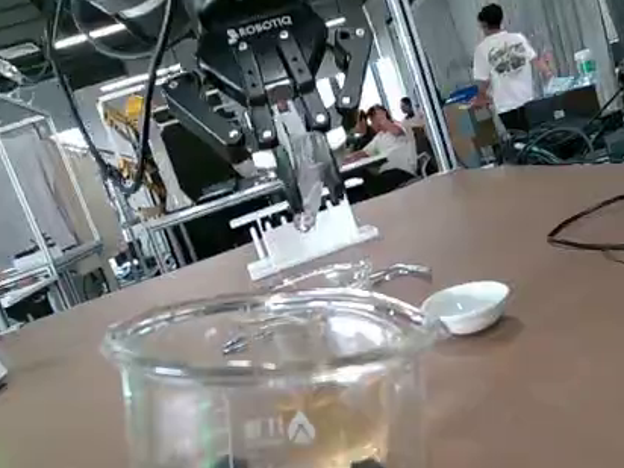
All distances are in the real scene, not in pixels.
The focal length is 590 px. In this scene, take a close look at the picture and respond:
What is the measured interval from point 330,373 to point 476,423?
22.9 cm

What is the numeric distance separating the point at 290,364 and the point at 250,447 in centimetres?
1.6

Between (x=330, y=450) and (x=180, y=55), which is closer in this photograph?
(x=330, y=450)

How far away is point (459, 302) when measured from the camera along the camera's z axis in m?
0.44

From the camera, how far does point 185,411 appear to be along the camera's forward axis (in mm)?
102

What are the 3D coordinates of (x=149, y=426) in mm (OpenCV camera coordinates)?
(-29, 35, 105)

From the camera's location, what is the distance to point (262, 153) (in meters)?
0.36

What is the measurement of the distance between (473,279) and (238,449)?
1.577 feet

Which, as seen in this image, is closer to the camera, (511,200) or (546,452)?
(546,452)

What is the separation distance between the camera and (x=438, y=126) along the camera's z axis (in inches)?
58.01

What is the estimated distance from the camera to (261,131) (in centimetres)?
35.0

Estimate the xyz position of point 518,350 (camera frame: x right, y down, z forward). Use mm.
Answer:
(134, 76, 372)

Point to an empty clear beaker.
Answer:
(270, 436)

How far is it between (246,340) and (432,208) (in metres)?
0.92

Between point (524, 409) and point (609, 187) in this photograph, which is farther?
point (609, 187)

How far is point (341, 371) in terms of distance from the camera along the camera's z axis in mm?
106

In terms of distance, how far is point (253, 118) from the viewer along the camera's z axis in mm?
351

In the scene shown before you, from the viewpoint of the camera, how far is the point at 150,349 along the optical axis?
123 millimetres
